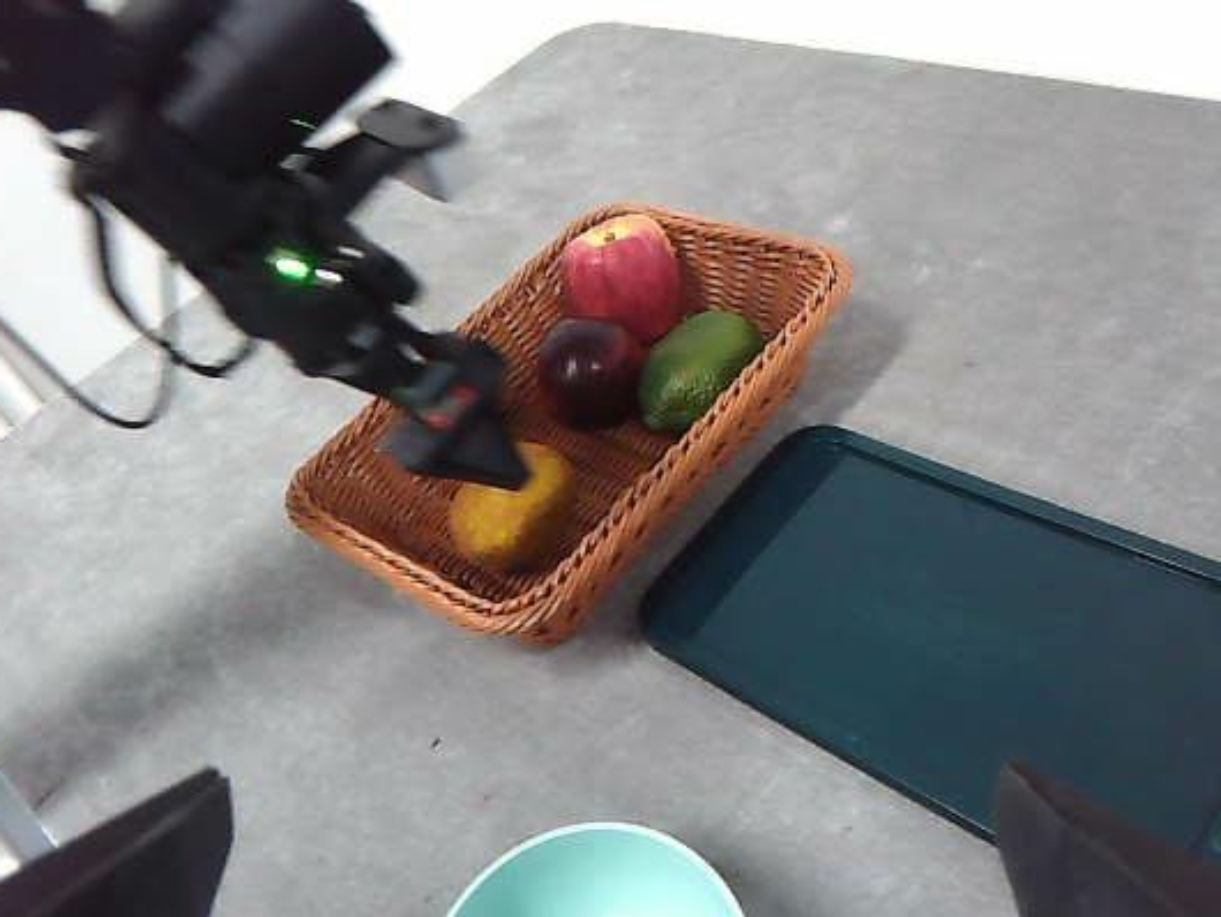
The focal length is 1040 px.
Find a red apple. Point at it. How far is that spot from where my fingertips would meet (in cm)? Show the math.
Where the fingertips would meet: at (621, 799), depth ≈ 12.3 cm
Red apple: at (623, 275), depth ≈ 58.2 cm
Forward = object depth - fingertip depth = 58.2 - 12.3 = 45.9 cm
Right of the fingertips ≈ 0.5 cm
Down from the fingertips ≈ -18.4 cm
Distance = √(forward² + right² + down²) = √(45.9² + 0.5² + (-18.4)²) = 49.5 cm
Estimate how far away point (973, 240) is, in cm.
63.7
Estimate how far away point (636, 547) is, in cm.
52.3
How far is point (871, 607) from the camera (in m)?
0.481
